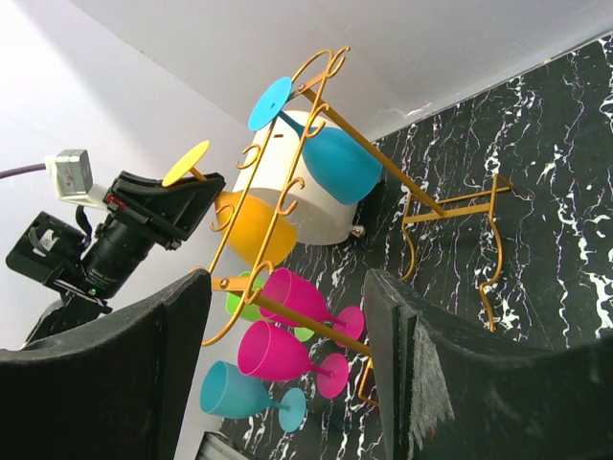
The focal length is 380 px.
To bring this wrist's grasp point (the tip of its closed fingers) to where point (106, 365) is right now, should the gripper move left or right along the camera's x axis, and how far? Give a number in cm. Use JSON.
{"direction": "left", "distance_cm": 2.8}

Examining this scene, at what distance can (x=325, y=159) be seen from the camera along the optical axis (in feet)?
1.517

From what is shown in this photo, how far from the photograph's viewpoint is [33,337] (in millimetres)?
396

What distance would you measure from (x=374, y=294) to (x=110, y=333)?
8.0 cm

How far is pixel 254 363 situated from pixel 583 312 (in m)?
0.426

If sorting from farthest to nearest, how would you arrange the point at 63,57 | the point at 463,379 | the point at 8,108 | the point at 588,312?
the point at 63,57 → the point at 8,108 → the point at 588,312 → the point at 463,379

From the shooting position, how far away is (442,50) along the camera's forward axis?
0.669 meters

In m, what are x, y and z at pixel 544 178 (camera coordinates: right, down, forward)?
(0.321, -0.074, 0.505)

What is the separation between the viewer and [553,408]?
0.046 meters

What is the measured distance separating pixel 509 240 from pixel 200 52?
738 mm

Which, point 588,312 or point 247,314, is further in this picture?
point 247,314

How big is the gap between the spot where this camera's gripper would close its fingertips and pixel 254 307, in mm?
524

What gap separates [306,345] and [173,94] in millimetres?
665

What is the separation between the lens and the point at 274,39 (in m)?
0.759

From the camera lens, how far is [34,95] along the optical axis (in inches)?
29.03

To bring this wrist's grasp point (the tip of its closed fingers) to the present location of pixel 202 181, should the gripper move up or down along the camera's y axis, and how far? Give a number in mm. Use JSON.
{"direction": "up", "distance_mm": 78}

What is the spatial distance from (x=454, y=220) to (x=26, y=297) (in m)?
0.769

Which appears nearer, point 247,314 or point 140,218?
point 140,218

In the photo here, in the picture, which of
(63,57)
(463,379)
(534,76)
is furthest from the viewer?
(63,57)

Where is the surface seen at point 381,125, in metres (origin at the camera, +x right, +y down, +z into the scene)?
(0.171, -0.249, 0.865)

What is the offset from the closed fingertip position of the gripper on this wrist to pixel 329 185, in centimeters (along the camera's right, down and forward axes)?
(3.6, -7.8, 33.0)

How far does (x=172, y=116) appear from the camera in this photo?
0.901 m

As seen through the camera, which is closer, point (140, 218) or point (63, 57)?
point (140, 218)

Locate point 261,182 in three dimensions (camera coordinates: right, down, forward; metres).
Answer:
(-0.077, -0.087, 0.644)

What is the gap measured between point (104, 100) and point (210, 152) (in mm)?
253

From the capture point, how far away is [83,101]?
2.585ft

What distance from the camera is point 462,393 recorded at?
0.205 feet
